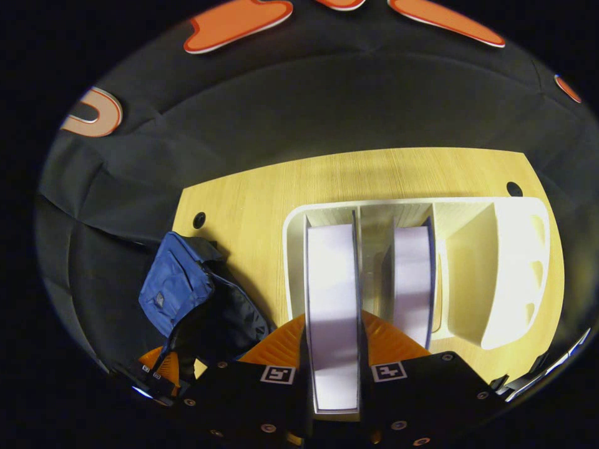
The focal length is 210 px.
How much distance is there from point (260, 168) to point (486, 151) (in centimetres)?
63.0

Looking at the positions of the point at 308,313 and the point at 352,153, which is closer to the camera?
the point at 308,313

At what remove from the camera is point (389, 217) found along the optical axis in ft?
0.750

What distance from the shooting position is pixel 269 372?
63mm

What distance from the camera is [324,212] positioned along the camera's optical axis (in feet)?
0.740

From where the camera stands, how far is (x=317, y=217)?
0.238 metres

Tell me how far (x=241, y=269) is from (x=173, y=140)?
0.361 metres

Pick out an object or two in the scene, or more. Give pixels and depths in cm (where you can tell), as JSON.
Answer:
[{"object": "cream plastic bookshelf", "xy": [513, 274]}, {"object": "white-paged portrait-cover book", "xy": [332, 312], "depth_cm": 11.9}]

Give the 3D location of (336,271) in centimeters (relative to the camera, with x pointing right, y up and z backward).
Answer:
(2.4, -3.6, -12.9)

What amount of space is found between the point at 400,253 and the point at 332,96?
0.860 feet

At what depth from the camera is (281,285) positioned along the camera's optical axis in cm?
40.0

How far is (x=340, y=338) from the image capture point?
0.361ft

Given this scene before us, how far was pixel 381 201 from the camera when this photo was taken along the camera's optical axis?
0.201m

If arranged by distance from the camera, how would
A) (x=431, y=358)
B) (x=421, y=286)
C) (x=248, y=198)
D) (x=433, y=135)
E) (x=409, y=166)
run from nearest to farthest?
(x=431, y=358) < (x=421, y=286) < (x=433, y=135) < (x=409, y=166) < (x=248, y=198)

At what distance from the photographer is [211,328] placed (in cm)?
35.2

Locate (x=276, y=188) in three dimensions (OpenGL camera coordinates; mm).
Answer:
(-57, 101, -480)

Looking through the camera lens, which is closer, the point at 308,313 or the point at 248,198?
the point at 308,313

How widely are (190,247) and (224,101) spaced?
1.071ft
